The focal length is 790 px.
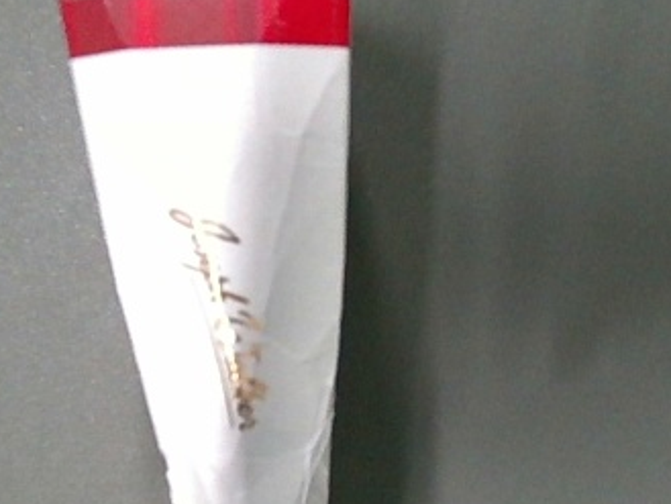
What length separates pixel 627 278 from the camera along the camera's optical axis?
0.23 metres

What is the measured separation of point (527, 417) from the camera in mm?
231

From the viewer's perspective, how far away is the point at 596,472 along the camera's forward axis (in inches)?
9.24

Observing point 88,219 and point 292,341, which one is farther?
point 88,219

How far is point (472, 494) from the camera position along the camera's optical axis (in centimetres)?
23.4

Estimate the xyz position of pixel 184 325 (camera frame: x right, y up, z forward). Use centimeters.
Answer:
(-2.2, -1.1, 11.6)

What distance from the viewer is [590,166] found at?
22.1 cm

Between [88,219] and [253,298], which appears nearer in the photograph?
[253,298]

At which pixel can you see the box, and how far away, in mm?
(227, 327), 115 mm

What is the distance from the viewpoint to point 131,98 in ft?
0.37

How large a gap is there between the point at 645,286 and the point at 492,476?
72mm

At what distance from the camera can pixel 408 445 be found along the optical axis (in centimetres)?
23.0

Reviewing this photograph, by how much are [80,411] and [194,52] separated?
0.14 meters

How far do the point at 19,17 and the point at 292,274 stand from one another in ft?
0.43

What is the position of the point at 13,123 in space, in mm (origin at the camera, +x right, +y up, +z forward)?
(-84, 33, 211)

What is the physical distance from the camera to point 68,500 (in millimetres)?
227

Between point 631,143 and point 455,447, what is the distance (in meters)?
0.10
